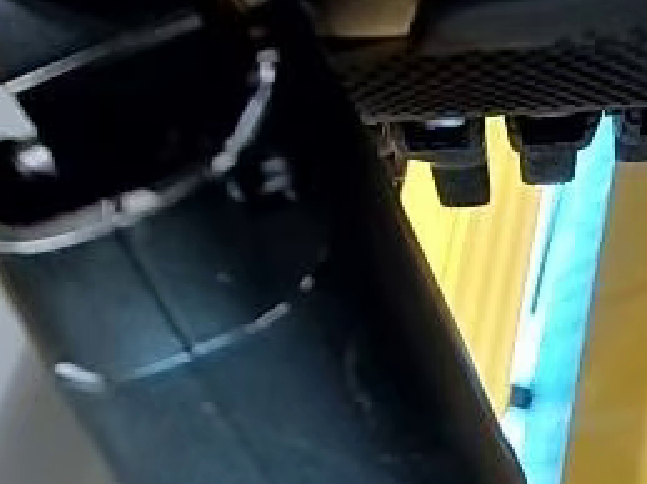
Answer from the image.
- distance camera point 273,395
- About 5.4 cm.
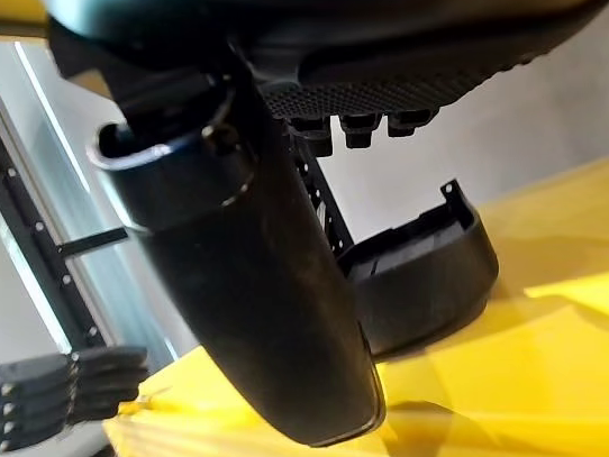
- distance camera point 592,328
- About 11.5 cm.
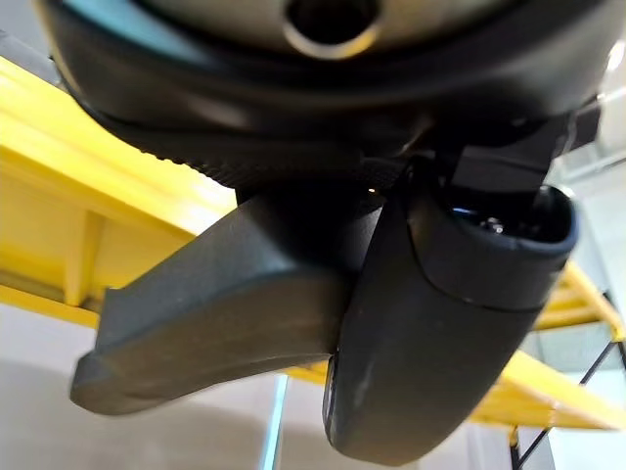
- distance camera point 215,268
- About 9.1 cm.
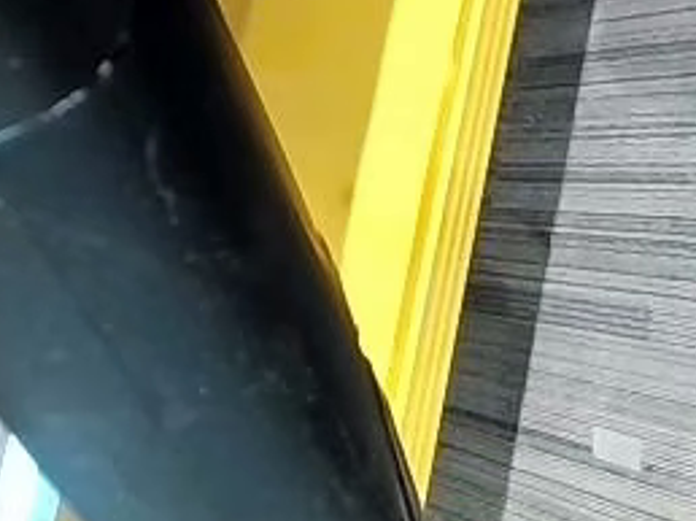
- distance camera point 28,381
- About 6.2 cm.
